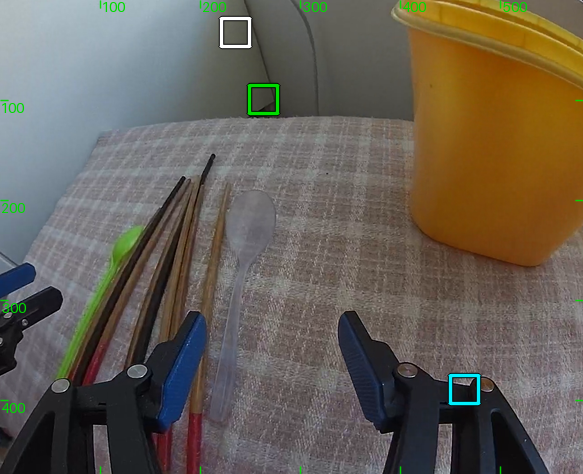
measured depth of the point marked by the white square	39.2 centimetres
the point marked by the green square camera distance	52.9 centimetres
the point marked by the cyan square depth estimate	6.6 centimetres
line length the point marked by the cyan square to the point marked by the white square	54.8 centimetres
